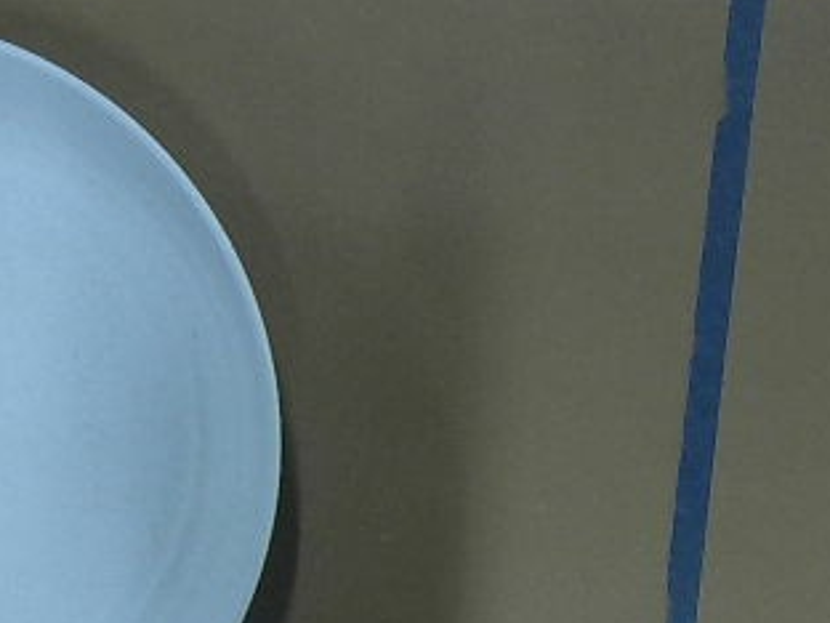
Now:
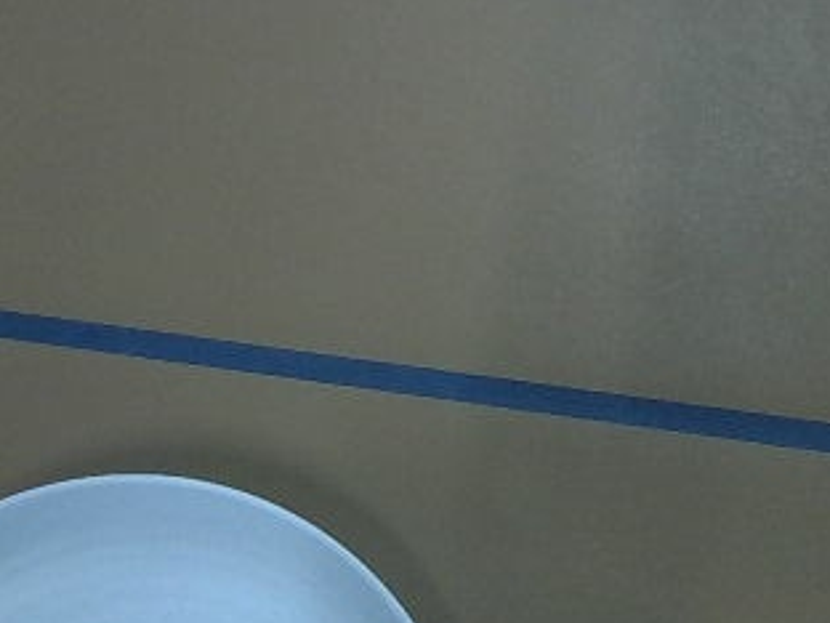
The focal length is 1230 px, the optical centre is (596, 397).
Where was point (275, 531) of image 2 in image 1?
[18, 77]
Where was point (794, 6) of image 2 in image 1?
out of view
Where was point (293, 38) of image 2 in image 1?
out of view
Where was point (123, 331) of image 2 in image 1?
out of view
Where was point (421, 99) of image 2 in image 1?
out of view
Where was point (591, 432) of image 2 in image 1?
out of view
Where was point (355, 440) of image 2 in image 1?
out of view
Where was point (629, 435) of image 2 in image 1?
out of view
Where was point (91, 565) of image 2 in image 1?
out of view
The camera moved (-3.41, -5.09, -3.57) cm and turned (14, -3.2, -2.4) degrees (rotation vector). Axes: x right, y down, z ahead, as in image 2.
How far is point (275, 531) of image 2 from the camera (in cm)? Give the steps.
Same point in image 1: (18, 77)
Lens distortion: small
With the camera's turn undone = (18, 77) rotated by (-14, 3.2, 2.4) degrees = (125, 367)
Disparity in y = 367 - 531 = -164 px
Pixels from centre = 367 - 397 = -30 px
Depth = (focal length · move down - pixels from centre · move ahead) / disparity = (1230 · (-5.09) - (-30) · (-3.57)) / (-164) = (-6260.7 - 107.1) / (-164) = -6367.8 / (-164) = 38.8 cm
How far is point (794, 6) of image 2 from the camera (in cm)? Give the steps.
Same point in image 1: out of view, so can't triangulate
Depth by eye ≈ 44.9 cm
